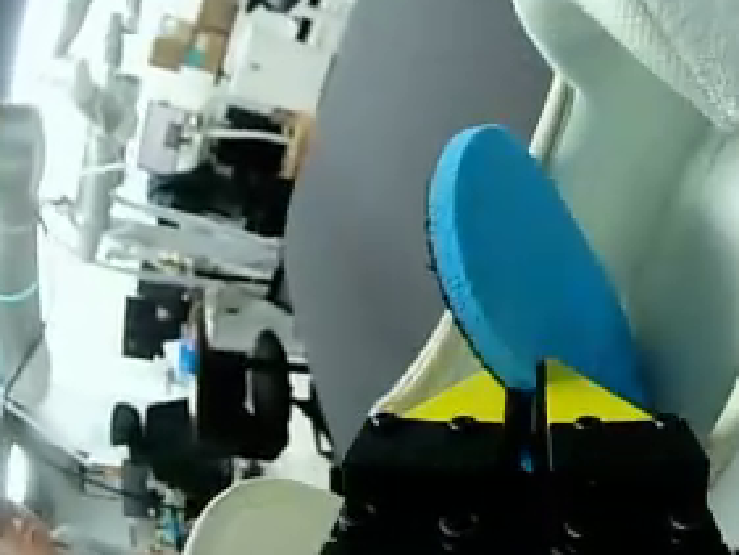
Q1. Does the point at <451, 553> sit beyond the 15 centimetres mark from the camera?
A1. No

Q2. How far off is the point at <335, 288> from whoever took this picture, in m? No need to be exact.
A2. Approx. 0.52 metres

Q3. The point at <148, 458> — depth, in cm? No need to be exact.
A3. Approx. 246 centimetres

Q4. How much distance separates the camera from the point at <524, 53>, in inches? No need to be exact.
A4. Approx. 11 inches

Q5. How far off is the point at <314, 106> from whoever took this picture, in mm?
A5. Approx. 3651 millimetres

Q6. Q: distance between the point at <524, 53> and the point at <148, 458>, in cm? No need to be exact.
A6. Approx. 269 centimetres

